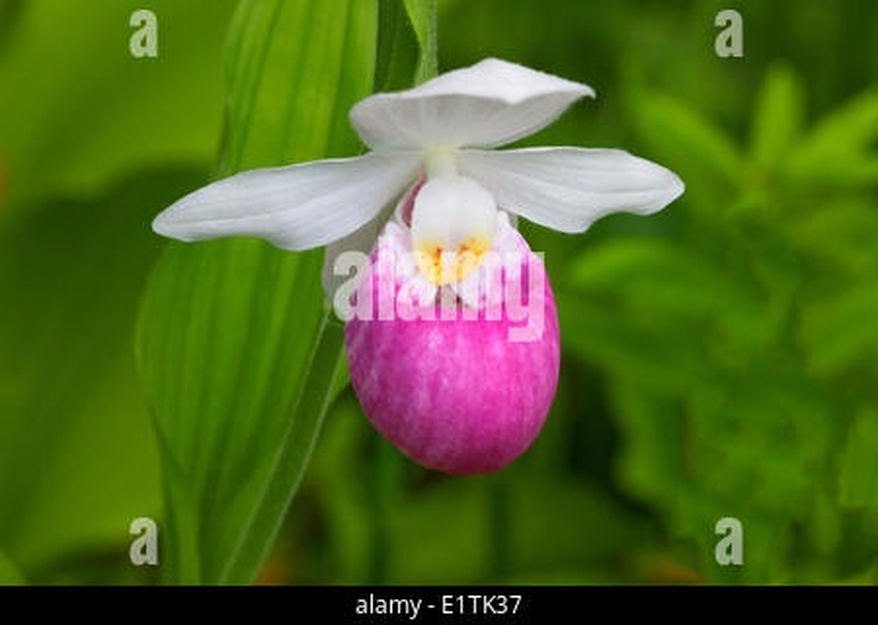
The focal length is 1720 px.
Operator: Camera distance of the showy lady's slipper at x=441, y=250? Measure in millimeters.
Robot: 276
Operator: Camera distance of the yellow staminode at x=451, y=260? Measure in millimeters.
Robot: 276
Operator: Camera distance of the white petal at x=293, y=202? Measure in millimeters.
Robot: 270
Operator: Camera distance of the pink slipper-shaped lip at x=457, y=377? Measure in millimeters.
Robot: 261
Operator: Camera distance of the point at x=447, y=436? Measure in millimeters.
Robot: 263
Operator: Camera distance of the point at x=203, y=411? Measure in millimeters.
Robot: 309
